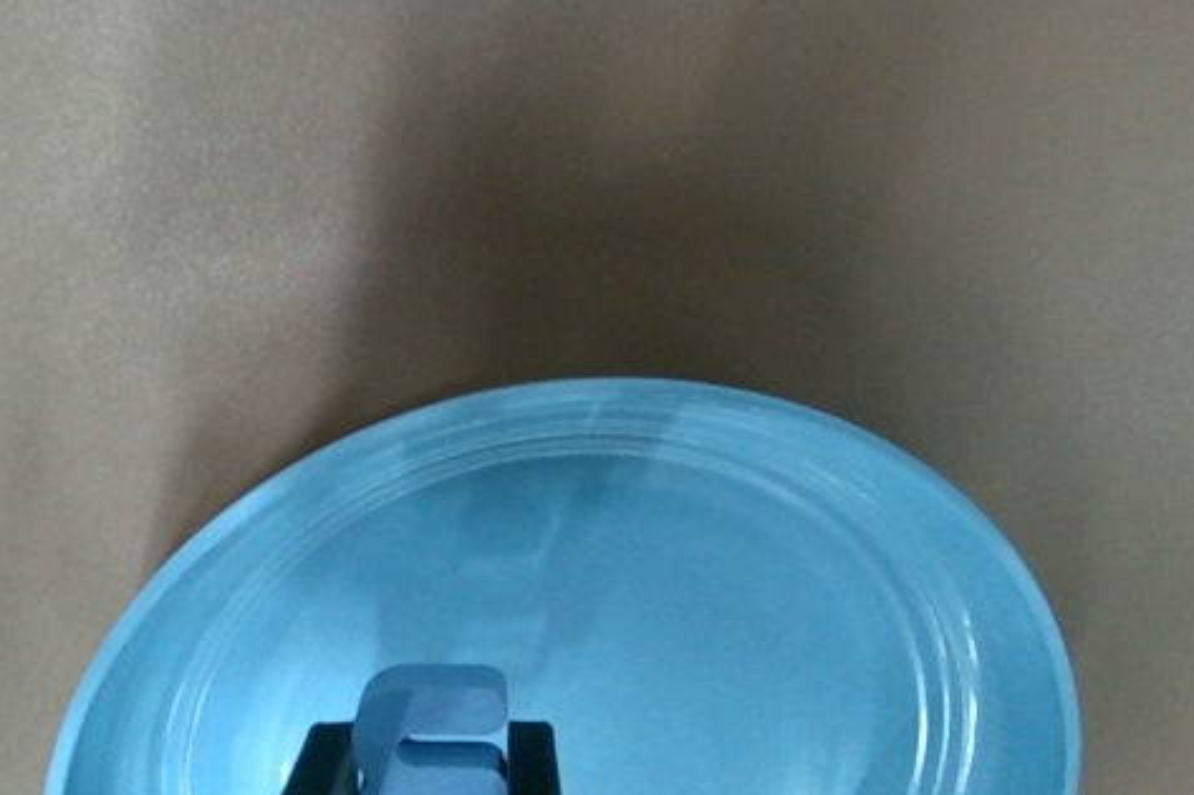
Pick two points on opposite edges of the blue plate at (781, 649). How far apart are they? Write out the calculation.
Actual span ~ 17.1 cm
Edges: (135, 603), (1075, 717)
Span in the image = sqrt((1075 - 135)**2 + (717 - 603)**2) = 947 px
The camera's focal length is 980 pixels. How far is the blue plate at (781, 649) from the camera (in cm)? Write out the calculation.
Depth = focal length * actual span / span in the image = 980 * 17.1 / 947 = 17.7 cm
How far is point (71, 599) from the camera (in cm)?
18.6
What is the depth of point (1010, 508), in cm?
19.7
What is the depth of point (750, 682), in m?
0.199
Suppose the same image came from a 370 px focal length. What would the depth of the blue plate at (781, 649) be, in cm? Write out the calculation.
Depth = focal length * actual span / span in the image = 370 * 17.1 / 947 = 6.7 cm
